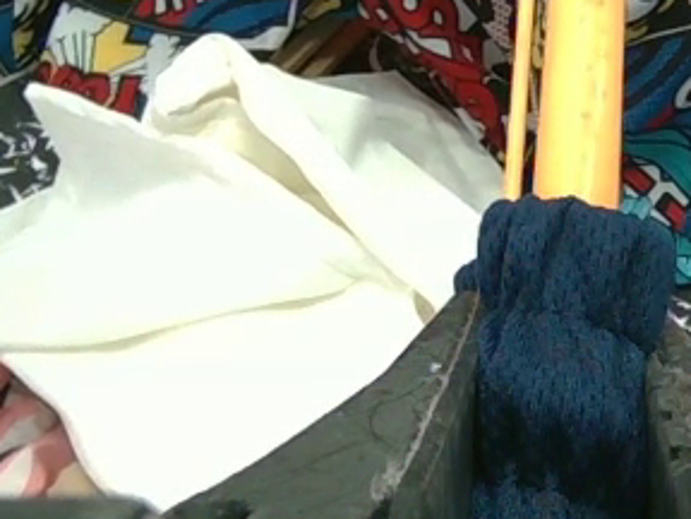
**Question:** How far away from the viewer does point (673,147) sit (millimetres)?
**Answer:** 566 millimeters

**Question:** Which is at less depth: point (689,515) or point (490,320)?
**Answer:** point (689,515)

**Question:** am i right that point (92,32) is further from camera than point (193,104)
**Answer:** yes

